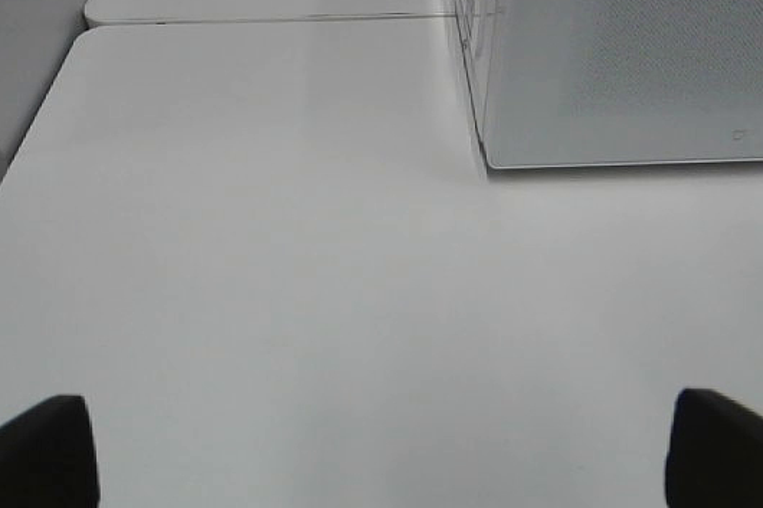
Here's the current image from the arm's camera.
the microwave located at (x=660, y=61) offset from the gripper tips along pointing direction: 33.3 centimetres
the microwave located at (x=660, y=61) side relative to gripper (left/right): Right
